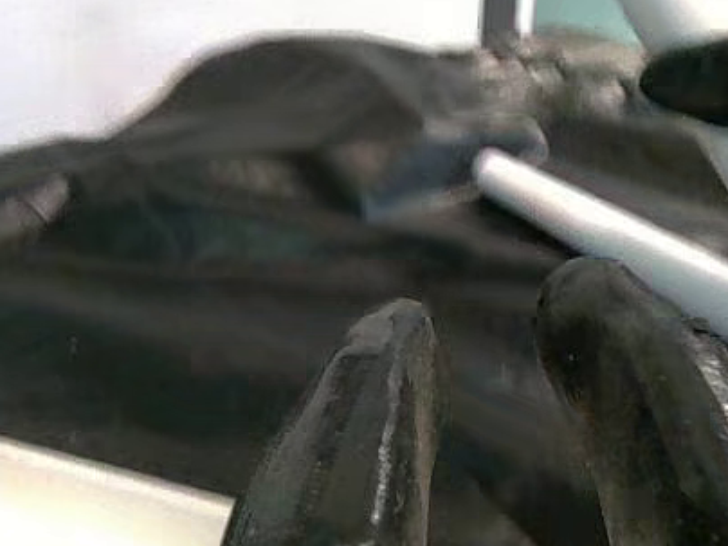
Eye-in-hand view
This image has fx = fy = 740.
> Pixel x=298, y=204 further away than pixel x=2, y=101? (yes/no)
No.
> What's the camera depth reading for pixel x=527, y=62, in cm? Digits only.
64.6
> Less than 60 cm between the lens and pixel x=172, y=197? (yes/no)
Yes.
